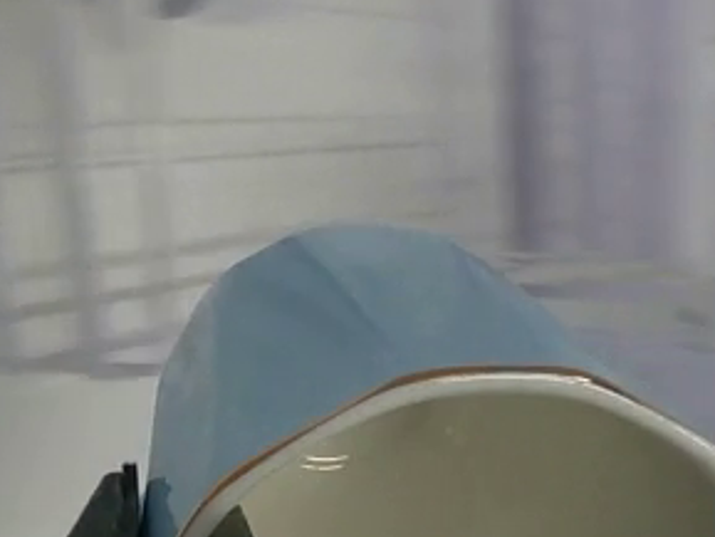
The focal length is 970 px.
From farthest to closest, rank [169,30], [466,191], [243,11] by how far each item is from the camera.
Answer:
[466,191] → [243,11] → [169,30]

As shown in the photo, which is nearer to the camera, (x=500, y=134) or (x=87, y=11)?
(x=87, y=11)

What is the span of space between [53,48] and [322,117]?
0.650 feet

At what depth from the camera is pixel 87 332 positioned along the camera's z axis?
46.0 cm

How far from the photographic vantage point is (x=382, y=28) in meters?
0.65

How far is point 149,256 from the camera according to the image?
492 millimetres

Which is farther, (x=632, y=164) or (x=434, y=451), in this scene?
(x=632, y=164)

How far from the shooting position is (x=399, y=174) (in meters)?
0.67

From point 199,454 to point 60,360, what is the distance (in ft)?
1.15

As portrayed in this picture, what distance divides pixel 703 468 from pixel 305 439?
5.8cm

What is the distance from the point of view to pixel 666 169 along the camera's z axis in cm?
79.7

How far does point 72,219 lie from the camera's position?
1.486ft

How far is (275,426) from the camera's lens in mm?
111

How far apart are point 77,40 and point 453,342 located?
38.1cm

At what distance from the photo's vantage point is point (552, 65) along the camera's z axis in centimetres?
84.0

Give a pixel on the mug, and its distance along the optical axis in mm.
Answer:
[466,501], 186 mm

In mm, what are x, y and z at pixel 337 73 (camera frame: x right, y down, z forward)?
(-14, -119, 617)

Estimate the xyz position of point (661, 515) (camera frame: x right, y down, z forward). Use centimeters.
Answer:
(4.5, 3.7, 14.7)
